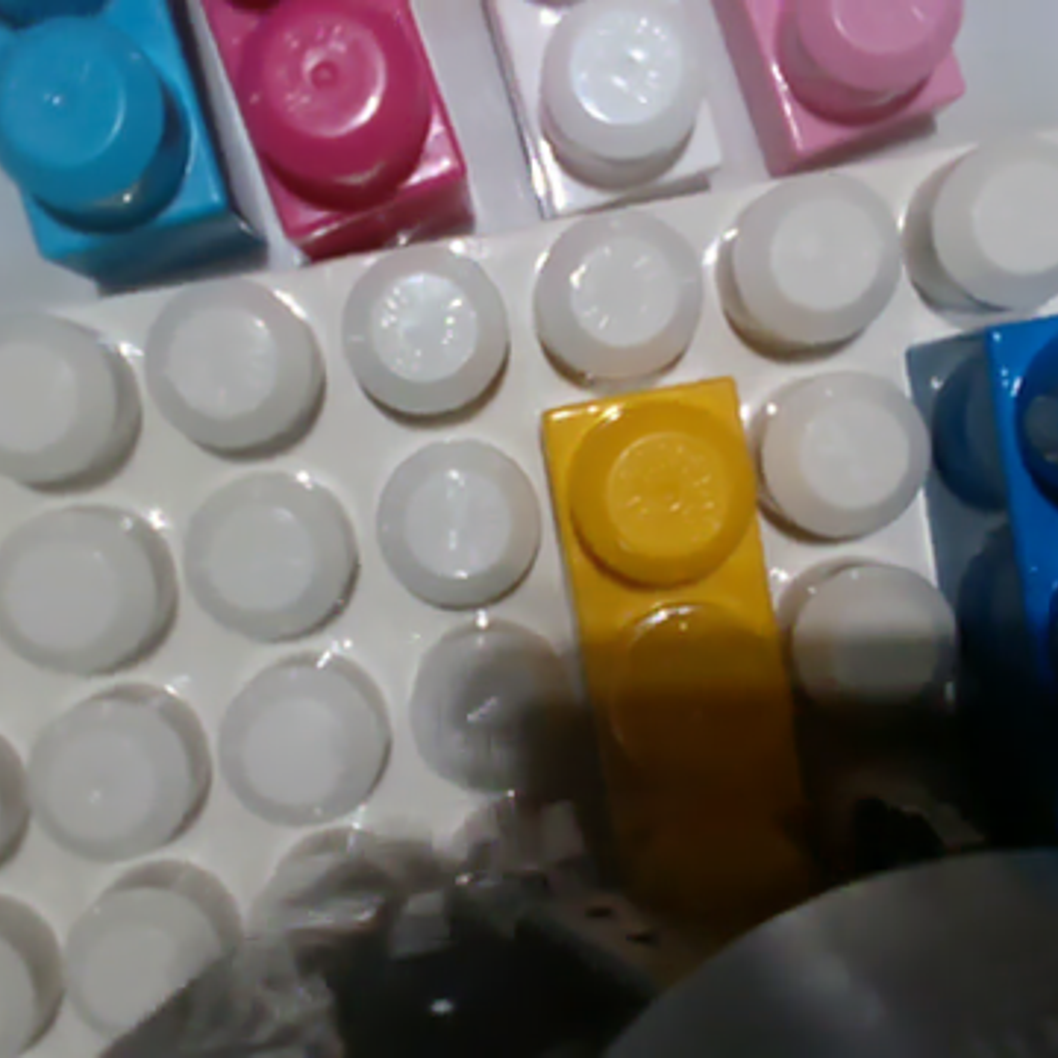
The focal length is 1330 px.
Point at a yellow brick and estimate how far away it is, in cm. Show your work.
Pixel: (648, 451)
Opposite edges: (637, 394), (728, 921)
Size in pixels = sqrt((728 - 637)^2 + (921 - 394)^2) = 535 px
Actual size ≈ 8.5 cm
Depth = focal length * actual size / size in pixels = 1330 * 8.5 / 535 = 21.1 cm
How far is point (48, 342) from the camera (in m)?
0.211
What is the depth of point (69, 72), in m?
0.192
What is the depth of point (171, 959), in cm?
21.9
